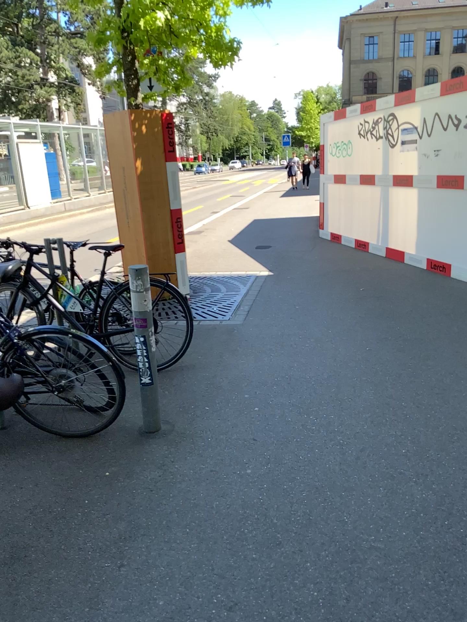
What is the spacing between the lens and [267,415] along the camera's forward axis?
3025 millimetres

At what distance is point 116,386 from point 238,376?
1024 mm

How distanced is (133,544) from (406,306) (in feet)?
11.9

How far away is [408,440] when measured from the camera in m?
2.65

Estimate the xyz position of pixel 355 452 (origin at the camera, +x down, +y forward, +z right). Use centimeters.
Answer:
(71, 258, 60)

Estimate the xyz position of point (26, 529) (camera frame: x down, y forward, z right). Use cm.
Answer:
(94, 220, -88)

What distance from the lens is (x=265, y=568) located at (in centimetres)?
190

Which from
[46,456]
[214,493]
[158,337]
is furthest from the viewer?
[158,337]

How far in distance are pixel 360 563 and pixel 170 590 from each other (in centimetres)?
69

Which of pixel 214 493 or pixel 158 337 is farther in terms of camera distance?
pixel 158 337

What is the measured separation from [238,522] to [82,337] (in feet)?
4.12

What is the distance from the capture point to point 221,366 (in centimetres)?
380

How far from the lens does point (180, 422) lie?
302cm

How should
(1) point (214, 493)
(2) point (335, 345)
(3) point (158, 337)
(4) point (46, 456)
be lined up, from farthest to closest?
1. (3) point (158, 337)
2. (2) point (335, 345)
3. (4) point (46, 456)
4. (1) point (214, 493)

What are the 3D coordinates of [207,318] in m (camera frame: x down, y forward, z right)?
(0.09, 5.00, -0.27)

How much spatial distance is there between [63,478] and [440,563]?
5.66ft

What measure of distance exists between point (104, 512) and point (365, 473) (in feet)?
3.89

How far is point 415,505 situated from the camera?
2.17 meters

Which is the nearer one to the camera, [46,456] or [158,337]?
[46,456]

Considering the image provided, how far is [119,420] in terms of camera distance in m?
3.10

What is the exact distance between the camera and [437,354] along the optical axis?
12.3ft

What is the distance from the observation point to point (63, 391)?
2.97 metres
